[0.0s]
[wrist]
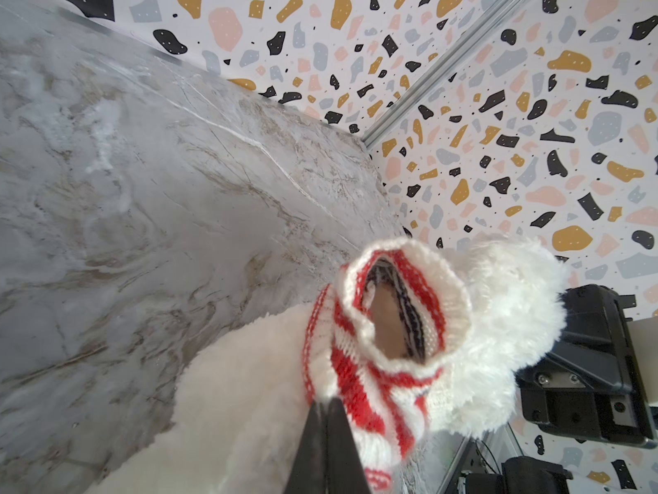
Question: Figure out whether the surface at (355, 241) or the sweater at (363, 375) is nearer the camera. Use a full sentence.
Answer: When the sweater at (363, 375) and the surface at (355, 241) are compared by distance to the camera, the closer is the sweater at (363, 375).

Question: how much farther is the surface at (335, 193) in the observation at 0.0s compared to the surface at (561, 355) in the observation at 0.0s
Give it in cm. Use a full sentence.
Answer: Depth-wise, the surface at (335, 193) in the observation at 0.0s exceeds the surface at (561, 355) in the observation at 0.0s by 40.8 centimetres.

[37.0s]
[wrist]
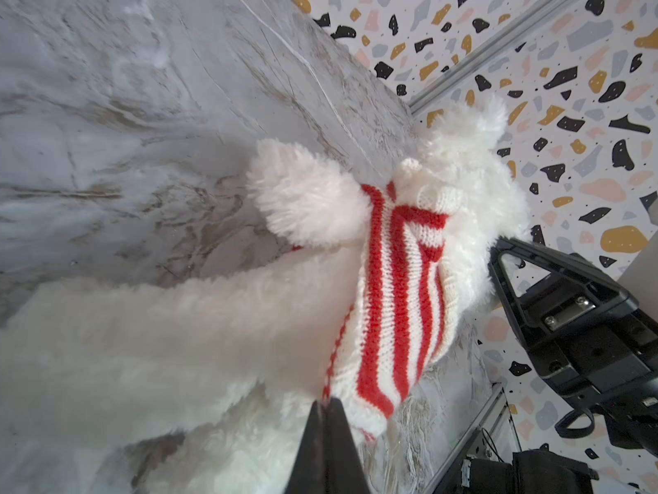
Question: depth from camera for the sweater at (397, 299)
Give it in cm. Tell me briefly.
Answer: The sweater at (397, 299) is at a depth of 12.1 centimetres.

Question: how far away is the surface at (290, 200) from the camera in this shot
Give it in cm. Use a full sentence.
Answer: The z-distance from the camera to the surface at (290, 200) is 13.9 centimetres.

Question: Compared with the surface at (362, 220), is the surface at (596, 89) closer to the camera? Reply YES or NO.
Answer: NO.

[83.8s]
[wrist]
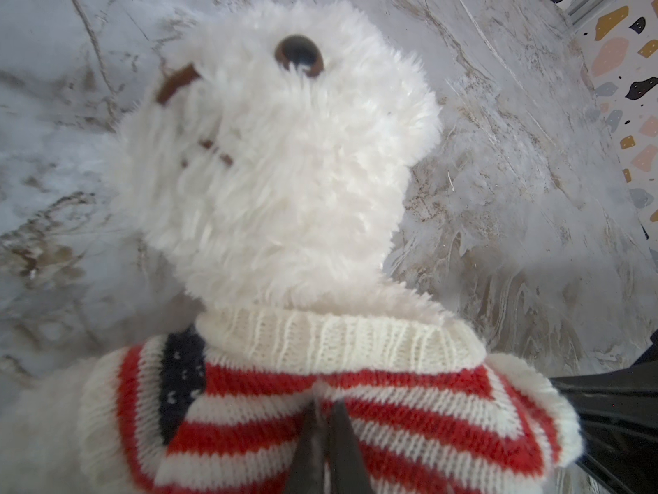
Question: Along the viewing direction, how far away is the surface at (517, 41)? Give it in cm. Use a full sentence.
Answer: In this image, the depth of the surface at (517, 41) is roughly 42.6 centimetres.

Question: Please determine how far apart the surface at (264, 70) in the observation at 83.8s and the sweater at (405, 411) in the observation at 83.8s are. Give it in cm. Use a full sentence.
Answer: Going straight from the surface at (264, 70) in the observation at 83.8s to the sweater at (405, 411) in the observation at 83.8s covers 10.3 centimetres.

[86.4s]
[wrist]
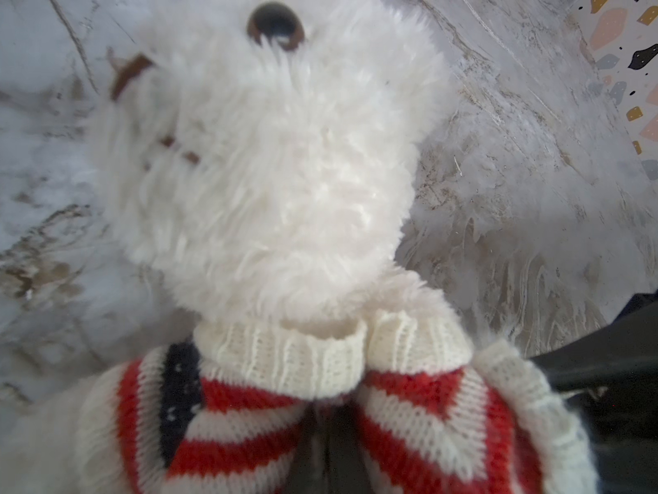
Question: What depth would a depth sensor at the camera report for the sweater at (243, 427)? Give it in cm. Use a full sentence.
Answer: Along the camera's viewing axis, the sweater at (243, 427) is 7.3 centimetres out.

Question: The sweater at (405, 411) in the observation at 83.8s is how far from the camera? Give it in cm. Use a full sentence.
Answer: The distance between the camera and the sweater at (405, 411) in the observation at 83.8s comes out to 8.1 centimetres.

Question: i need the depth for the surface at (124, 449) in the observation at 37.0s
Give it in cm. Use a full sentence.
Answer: The distance between the lens and the surface at (124, 449) in the observation at 37.0s is 15.8 centimetres.

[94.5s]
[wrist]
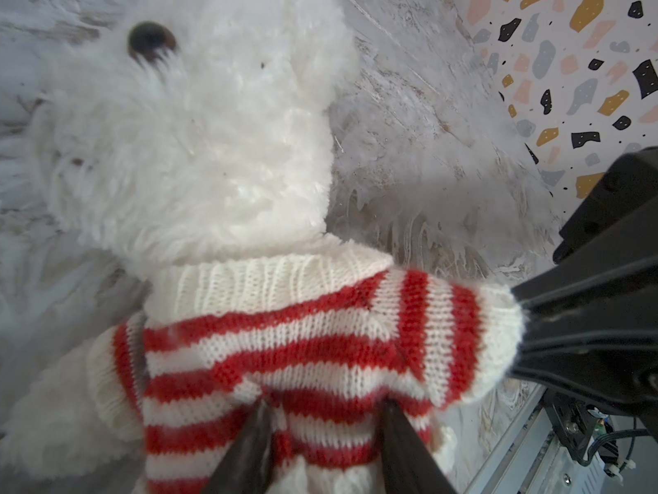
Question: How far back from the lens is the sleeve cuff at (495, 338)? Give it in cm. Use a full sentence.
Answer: The camera sees the sleeve cuff at (495, 338) at a depth of 7.8 centimetres.

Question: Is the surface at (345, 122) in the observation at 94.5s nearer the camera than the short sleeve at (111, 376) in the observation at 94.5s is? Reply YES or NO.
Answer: NO.

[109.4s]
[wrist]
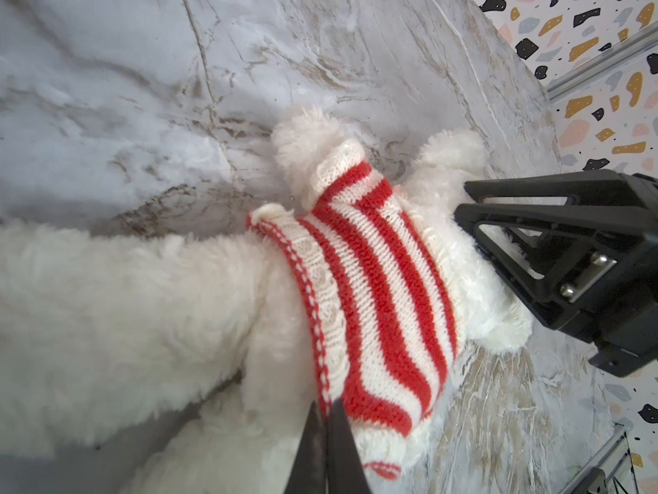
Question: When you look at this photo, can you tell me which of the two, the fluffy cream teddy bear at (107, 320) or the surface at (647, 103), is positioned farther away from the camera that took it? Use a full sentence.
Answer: Between the fluffy cream teddy bear at (107, 320) and the surface at (647, 103), the more distant from the lens is the surface at (647, 103).

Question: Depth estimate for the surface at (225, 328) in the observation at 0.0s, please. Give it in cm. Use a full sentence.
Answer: Relative to the camera, the surface at (225, 328) in the observation at 0.0s sits at a depth of 30.2 centimetres.

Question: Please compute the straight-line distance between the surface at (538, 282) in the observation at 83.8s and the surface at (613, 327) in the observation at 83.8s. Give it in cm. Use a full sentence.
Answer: distance from the surface at (538, 282) in the observation at 83.8s to the surface at (613, 327) in the observation at 83.8s is roughly 15.9 centimetres

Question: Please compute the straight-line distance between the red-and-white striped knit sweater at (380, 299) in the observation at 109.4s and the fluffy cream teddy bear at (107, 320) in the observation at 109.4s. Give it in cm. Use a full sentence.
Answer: As the crow flies, the red-and-white striped knit sweater at (380, 299) in the observation at 109.4s to the fluffy cream teddy bear at (107, 320) in the observation at 109.4s is 9.6 centimetres.

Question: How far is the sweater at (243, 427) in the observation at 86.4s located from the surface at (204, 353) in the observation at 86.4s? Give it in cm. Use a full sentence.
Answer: The sweater at (243, 427) in the observation at 86.4s and the surface at (204, 353) in the observation at 86.4s sit about 2.2 centimetres from each other.

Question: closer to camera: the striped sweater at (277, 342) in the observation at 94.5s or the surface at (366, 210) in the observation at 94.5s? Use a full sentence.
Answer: In the comparison between the striped sweater at (277, 342) in the observation at 94.5s and the surface at (366, 210) in the observation at 94.5s, the closer to the camera is the striped sweater at (277, 342) in the observation at 94.5s.

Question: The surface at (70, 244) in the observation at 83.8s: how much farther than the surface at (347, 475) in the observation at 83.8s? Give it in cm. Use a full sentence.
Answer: The extra depth of the surface at (70, 244) in the observation at 83.8s over the surface at (347, 475) in the observation at 83.8s is 6.3 centimetres.

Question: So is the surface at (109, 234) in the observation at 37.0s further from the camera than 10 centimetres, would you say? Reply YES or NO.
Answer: YES.

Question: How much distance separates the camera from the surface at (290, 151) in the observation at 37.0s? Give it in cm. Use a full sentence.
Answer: The surface at (290, 151) in the observation at 37.0s has a depth from the camera of 14.6 centimetres.

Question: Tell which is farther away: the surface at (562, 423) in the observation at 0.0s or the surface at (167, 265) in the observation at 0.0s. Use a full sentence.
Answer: Between the surface at (562, 423) in the observation at 0.0s and the surface at (167, 265) in the observation at 0.0s, the greater distance from the camera belongs to the surface at (167, 265) in the observation at 0.0s.

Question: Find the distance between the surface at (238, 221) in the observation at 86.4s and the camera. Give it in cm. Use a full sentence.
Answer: The distance from the camera to the surface at (238, 221) in the observation at 86.4s is 6.9 centimetres.

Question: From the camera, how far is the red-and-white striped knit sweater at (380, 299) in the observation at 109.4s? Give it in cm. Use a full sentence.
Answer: Looking through the camera, the red-and-white striped knit sweater at (380, 299) in the observation at 109.4s is about 10.9 centimetres away.

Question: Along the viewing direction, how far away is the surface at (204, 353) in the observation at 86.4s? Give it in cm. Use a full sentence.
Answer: The surface at (204, 353) in the observation at 86.4s lies at roughly 7.7 centimetres from the camera.

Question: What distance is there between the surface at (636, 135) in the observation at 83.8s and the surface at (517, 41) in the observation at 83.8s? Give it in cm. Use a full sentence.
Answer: The surface at (517, 41) in the observation at 83.8s lies at a distance from the surface at (636, 135) in the observation at 83.8s of about 35.2 centimetres.

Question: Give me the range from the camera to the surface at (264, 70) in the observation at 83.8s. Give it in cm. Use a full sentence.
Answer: Relative to the camera, the surface at (264, 70) in the observation at 83.8s sits at a depth of 8.4 centimetres.

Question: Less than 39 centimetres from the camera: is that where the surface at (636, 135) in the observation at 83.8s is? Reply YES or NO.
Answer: NO.

